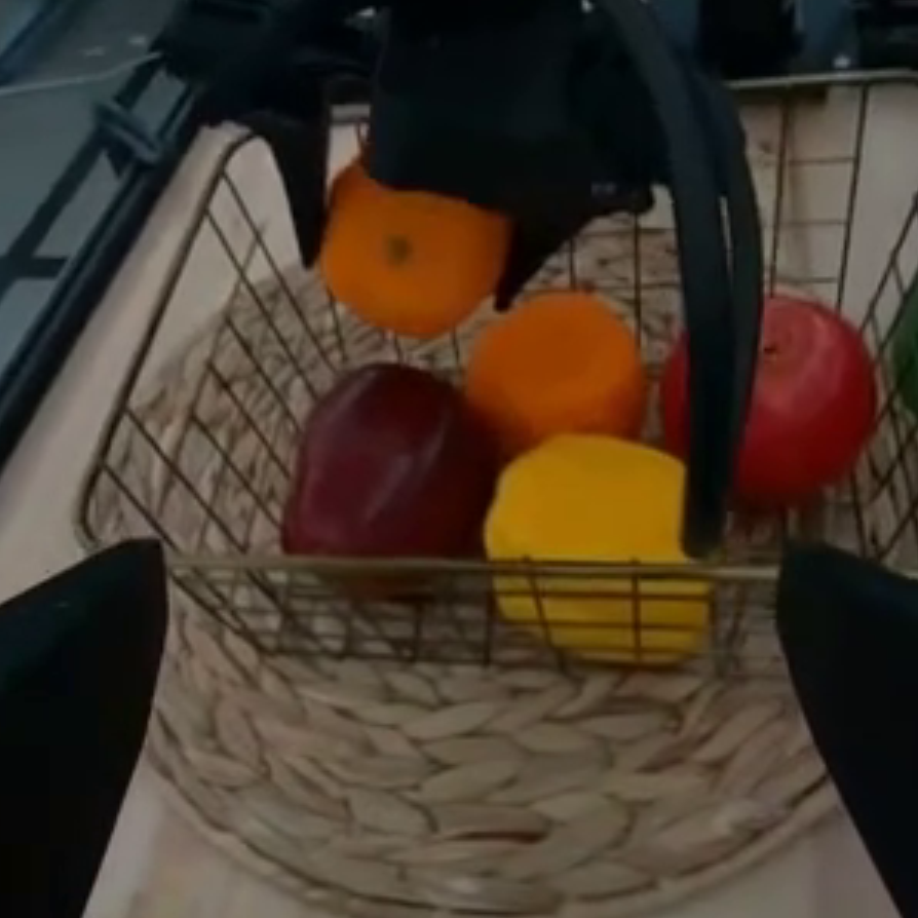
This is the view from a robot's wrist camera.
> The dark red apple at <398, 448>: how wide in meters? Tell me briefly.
Edge to edge, the dark red apple at <398, 448> spans 0.080m.
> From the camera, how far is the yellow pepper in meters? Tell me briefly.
In camera coordinates, the yellow pepper has a depth of 0.345m.
